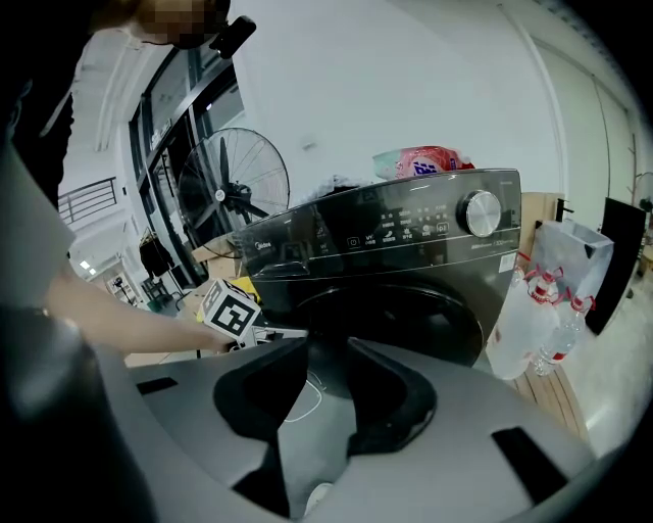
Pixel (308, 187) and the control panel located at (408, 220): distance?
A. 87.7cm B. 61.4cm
A
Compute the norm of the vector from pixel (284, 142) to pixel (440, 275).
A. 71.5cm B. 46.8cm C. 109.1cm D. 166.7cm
C
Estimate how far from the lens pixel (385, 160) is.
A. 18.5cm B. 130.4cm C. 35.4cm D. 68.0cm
C
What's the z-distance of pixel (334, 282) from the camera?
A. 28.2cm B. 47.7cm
A
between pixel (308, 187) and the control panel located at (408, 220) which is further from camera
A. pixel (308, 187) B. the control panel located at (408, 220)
A
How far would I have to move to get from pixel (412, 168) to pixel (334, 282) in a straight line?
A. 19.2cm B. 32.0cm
B
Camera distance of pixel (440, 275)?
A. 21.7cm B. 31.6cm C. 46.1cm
A
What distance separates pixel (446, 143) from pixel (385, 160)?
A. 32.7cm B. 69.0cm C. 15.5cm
B
